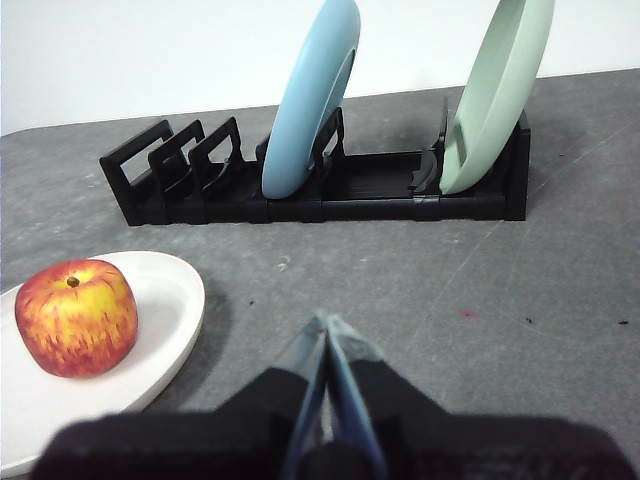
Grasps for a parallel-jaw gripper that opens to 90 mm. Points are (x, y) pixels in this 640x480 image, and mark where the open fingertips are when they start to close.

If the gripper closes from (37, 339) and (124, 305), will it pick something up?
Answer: No

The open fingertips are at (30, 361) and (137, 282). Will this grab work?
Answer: Yes

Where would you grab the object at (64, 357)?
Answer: [[9, 355], [144, 283]]

